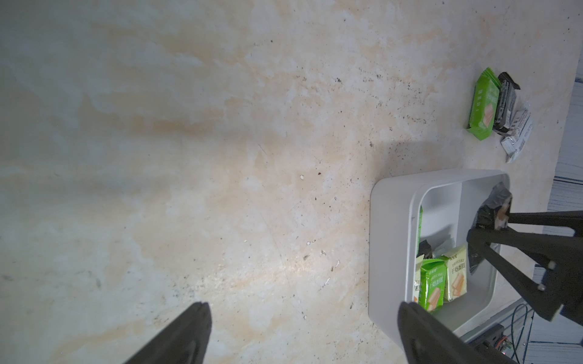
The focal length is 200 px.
Gripper vs the green packet at pixel 489,85 in the camera picture: move up or move down to point straight at it?
Go up.
Lateral offset direction of the green packet at pixel 489,85 relative to the TCP: left or right?
I'm going with right.
Camera view: the pale yellow packet at pixel 454,258 left or right of the gripper?
Going by the photo, right.
Relative to where the hand is now, is the dark packet at pixel 492,215 left or right?
Pretty sure it's right.
if the hand moves 200 mm straight ahead, does it still fall short of the pale yellow packet at pixel 454,258
No
